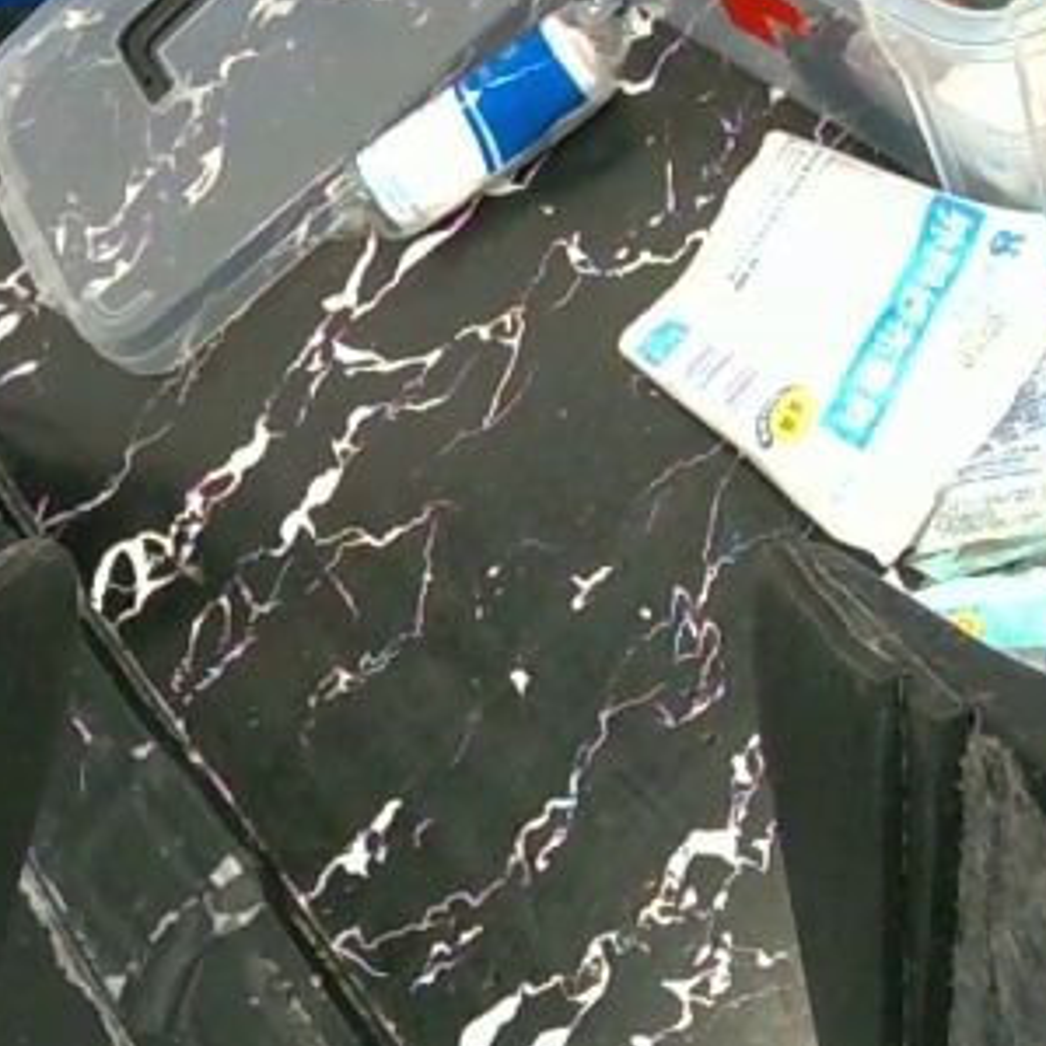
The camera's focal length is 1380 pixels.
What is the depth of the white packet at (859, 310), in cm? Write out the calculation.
Real size ≈ 8.6 cm
Endpoints: (753, 457), (943, 197)
Size in the image = sqrt((943 - 753)^2 + (457 - 197)^2) = 322 px
Distance from the camera = focal length * real size / size in the image = 1380 * 8.6 / 322 = 36.9 cm
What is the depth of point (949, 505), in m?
0.350
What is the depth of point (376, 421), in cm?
45.4
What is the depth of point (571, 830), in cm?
38.7
